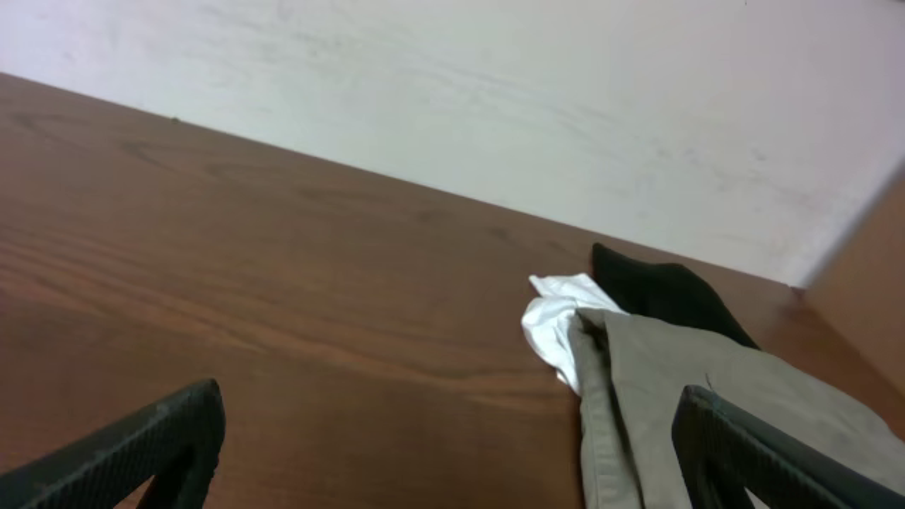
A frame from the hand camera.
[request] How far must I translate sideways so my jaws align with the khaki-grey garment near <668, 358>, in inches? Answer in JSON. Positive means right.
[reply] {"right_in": 6.2}
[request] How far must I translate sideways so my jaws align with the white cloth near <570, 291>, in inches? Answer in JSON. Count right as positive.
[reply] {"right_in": 4.8}
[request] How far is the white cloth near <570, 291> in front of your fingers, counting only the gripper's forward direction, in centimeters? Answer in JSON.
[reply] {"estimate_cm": 33.7}
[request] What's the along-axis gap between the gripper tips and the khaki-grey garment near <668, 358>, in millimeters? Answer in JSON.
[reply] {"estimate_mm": 196}
